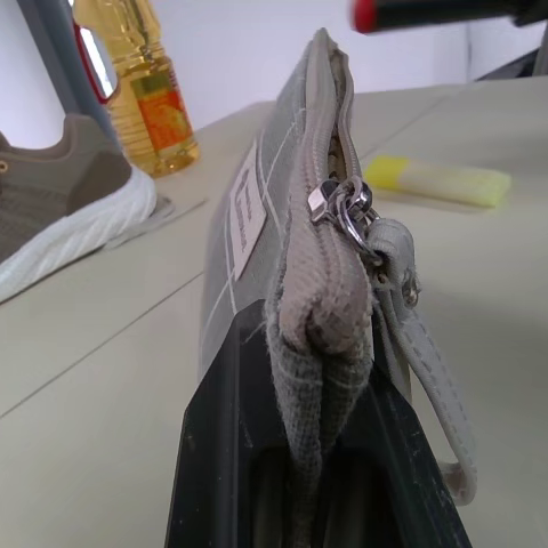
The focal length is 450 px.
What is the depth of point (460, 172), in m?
0.312
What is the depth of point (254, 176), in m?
0.139
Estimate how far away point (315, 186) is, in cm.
8.4
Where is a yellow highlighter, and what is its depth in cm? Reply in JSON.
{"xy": [464, 185], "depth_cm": 30.7}
